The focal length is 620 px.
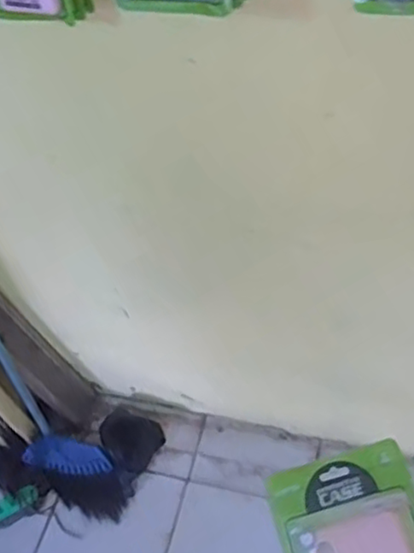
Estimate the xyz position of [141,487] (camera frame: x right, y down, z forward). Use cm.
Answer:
(-15.3, 49.8, 155.5)

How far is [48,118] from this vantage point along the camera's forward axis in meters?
0.93

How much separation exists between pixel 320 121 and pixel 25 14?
39.1 centimetres

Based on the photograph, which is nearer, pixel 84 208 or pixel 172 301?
pixel 84 208

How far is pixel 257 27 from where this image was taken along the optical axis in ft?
2.31

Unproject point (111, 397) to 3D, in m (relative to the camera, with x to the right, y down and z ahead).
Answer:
(-0.250, 0.316, 1.713)

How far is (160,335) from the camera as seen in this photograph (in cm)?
140.2

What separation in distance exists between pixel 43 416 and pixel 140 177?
0.79 m

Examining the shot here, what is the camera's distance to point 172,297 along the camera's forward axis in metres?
1.29

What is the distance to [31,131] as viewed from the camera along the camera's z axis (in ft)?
3.18

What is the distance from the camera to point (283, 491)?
0.52 metres

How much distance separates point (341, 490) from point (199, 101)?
0.54 metres

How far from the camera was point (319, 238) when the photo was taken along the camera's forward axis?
104.0 cm

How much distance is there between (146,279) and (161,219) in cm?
18.6

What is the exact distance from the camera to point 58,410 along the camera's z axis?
159.8 centimetres

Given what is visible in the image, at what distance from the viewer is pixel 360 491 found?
50.0 cm

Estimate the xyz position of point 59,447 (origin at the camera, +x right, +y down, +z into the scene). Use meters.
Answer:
(-0.355, 0.409, 1.587)

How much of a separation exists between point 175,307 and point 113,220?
27.1 cm

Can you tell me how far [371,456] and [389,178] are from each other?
47.9cm
